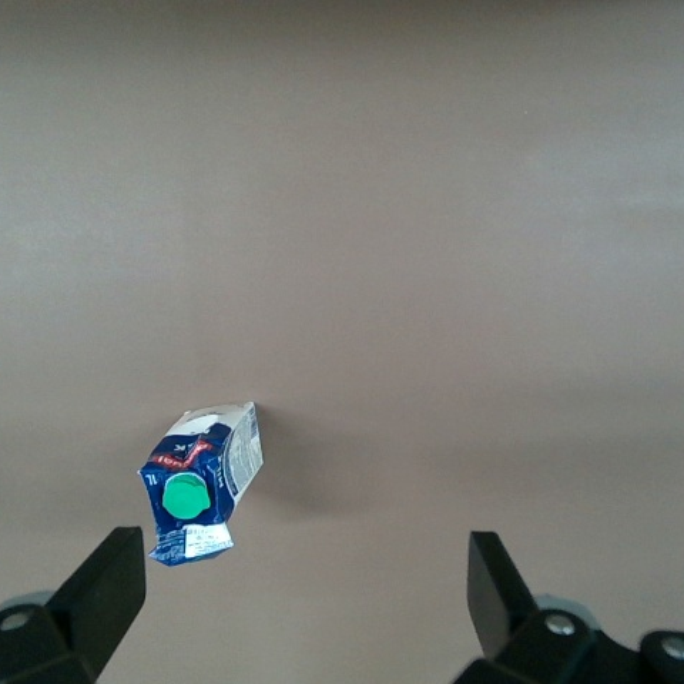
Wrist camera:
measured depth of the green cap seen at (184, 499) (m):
0.401
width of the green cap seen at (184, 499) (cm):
3.5
